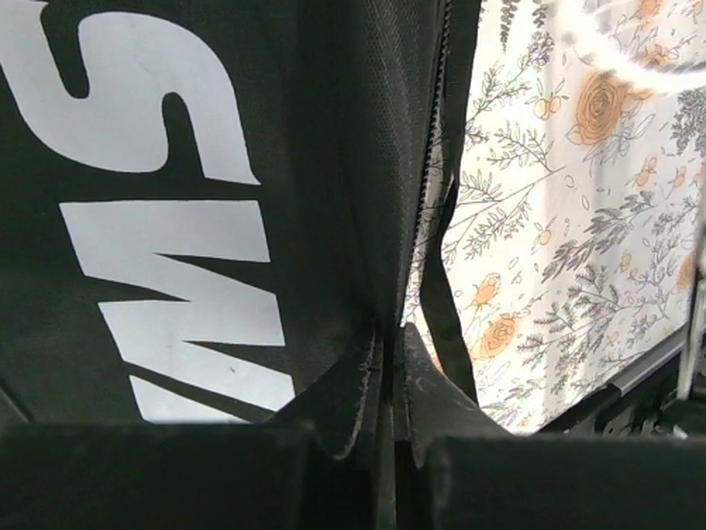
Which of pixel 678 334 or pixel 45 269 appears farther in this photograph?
pixel 678 334

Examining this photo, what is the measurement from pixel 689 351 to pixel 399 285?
1.478ft

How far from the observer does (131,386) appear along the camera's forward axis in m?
0.209

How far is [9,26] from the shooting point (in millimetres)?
145

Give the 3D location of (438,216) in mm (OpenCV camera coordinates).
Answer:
(40, -23, 255)

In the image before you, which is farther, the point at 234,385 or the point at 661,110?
the point at 661,110

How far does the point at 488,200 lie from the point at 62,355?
7.56 inches

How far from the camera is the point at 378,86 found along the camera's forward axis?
144 mm

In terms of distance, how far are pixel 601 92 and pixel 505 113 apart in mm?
70

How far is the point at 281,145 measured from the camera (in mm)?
178

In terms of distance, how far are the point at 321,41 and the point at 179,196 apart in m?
0.070

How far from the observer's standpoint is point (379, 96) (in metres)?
0.144

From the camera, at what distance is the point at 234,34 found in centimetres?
16.1

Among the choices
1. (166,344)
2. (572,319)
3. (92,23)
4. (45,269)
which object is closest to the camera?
(92,23)

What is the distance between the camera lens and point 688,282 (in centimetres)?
43.4

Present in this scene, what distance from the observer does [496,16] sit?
0.226 metres

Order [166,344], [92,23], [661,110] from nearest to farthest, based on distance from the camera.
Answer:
[92,23], [166,344], [661,110]

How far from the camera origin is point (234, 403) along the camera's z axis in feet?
0.758

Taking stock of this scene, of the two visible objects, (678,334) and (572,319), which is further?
(678,334)

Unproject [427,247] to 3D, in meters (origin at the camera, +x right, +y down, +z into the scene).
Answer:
(0.036, -0.008, 0.259)

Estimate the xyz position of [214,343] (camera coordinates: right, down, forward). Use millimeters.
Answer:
(-52, 30, 214)

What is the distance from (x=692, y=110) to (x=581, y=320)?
0.503ft
